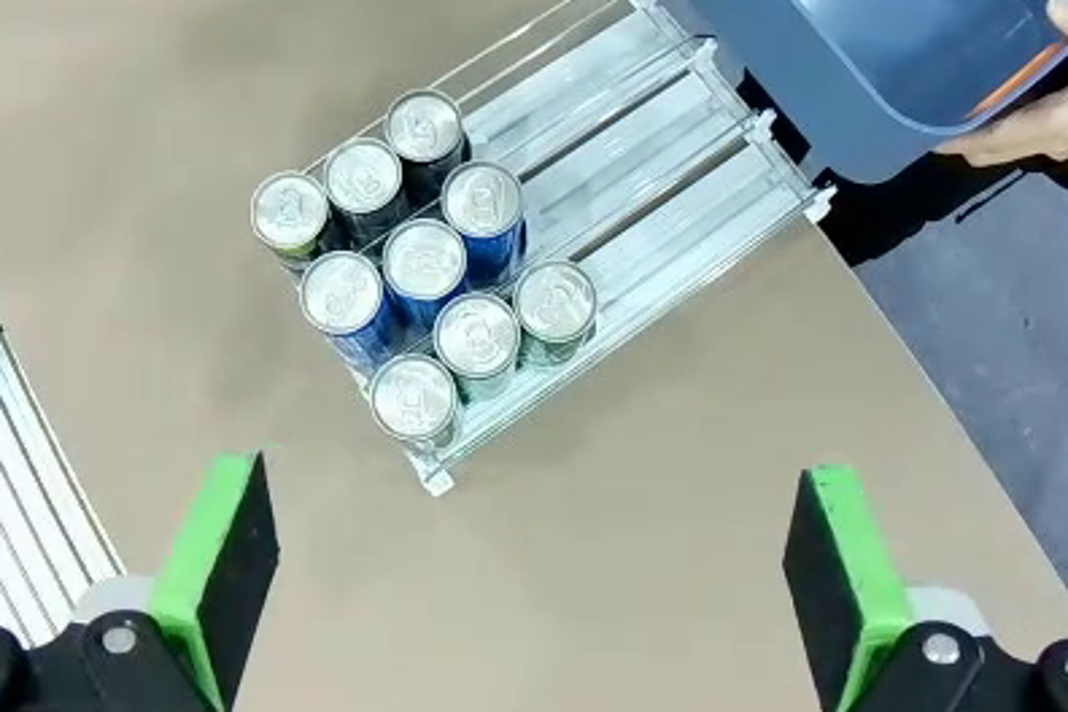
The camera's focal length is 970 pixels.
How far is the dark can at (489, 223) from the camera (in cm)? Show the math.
Actual size: about 4.5 cm
Endpoints: (449, 223), (521, 223)
Apparent size = 521 - 449 = 72 px
Depth = focal length * actual size / apparent size = 970 * 4.5 / 72 = 60.6 cm
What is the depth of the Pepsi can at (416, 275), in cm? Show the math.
Actual size: about 4.8 cm
Endpoints: (387, 275), (465, 275)
Apparent size = 465 - 387 = 78 px
Depth = focal length * actual size / apparent size = 970 * 4.8 / 78 = 59.7 cm
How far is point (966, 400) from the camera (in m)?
1.635
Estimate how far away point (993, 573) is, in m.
0.663
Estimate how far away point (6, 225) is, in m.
0.742
